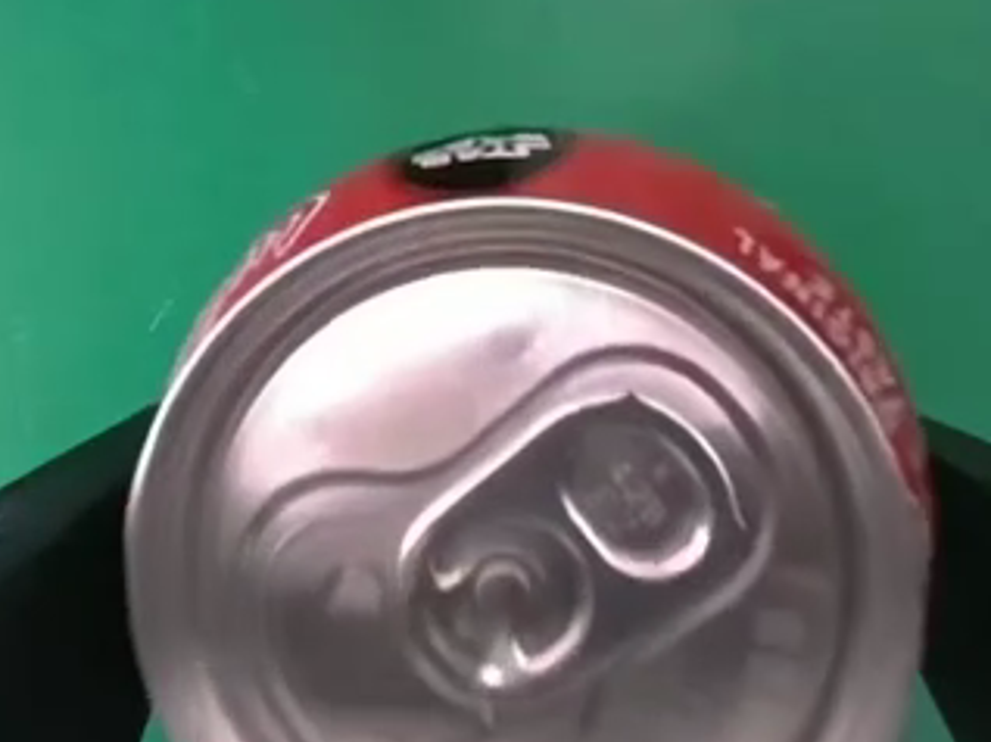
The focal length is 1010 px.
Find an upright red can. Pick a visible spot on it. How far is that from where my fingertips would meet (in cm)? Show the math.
Where the fingertips would meet: at (532, 445), depth ≈ 11.0 cm
Upright red can: at (531, 491), depth ≈ 7.2 cm
Ahead = object depth − fingertip depth = 7.2 − 11.0 = -3.8 cm
Right of the fingertips ≈ -0.3 cm
Down from the fingertips ≈ -0.3 cm
Distance = √(ahead² + right² + down²) = √((-3.8)² + (-0.3)² + (-0.3)²) = 3.8 cm
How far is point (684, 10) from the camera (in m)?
0.18
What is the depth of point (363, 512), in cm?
7.4
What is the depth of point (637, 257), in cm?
7.1
